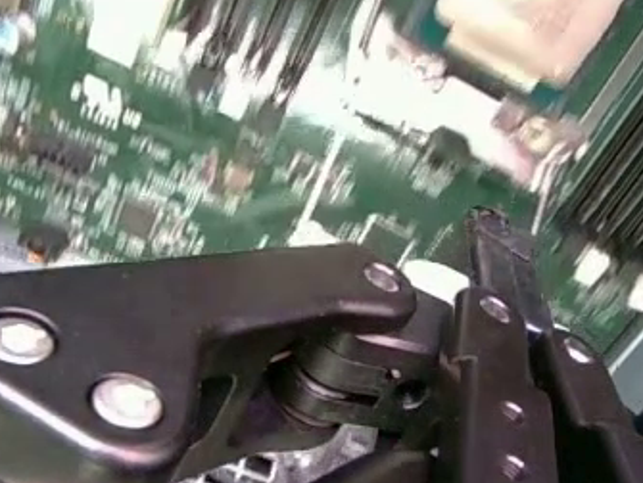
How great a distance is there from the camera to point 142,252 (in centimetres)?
25.0

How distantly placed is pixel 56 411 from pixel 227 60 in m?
0.157

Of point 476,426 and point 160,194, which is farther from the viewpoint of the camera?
point 160,194

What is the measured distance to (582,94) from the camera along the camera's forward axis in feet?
0.697

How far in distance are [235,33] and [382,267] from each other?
0.386 ft

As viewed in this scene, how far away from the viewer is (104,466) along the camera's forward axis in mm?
69

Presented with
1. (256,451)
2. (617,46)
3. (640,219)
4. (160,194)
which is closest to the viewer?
(256,451)

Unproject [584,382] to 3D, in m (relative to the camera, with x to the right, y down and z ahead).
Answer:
(0.042, 0.022, 0.116)

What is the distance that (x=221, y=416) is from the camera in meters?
0.101

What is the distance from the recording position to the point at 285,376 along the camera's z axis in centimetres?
11.2

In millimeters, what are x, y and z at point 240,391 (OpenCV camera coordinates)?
(-11, 20, 103)

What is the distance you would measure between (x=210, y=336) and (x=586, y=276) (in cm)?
16.3

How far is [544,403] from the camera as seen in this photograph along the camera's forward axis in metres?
0.098

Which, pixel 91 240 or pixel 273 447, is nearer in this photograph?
pixel 273 447

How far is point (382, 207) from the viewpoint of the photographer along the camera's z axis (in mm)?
241

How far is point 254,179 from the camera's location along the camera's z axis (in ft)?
0.795

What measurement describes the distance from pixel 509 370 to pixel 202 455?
0.043 m

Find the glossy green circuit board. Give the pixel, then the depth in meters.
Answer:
[68,98], 0.237 meters
